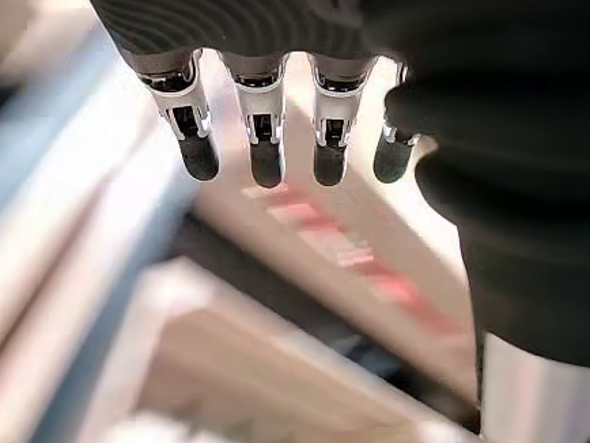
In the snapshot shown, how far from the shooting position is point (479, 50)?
53mm

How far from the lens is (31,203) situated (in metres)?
0.231

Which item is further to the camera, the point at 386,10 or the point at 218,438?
the point at 218,438

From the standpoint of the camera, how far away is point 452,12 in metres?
0.052

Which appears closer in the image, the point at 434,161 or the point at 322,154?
the point at 434,161

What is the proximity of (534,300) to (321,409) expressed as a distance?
0.521m

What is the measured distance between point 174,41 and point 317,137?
0.082 metres

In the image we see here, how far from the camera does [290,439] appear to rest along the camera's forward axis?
1.837 feet

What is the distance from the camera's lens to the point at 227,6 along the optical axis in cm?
7.6

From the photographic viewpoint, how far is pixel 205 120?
148 millimetres

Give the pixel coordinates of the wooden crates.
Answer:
(261, 371)

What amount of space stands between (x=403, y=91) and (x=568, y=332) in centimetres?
4.3

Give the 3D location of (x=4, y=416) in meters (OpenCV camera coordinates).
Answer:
(-0.153, 0.103, 0.215)

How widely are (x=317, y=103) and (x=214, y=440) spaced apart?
1.476 feet

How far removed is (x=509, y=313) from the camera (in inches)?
2.55

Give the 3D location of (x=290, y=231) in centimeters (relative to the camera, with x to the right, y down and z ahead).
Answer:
(-0.5, 1.1, 40.8)

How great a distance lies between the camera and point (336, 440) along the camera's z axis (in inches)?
23.32

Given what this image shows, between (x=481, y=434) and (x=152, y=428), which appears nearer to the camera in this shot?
(x=481, y=434)
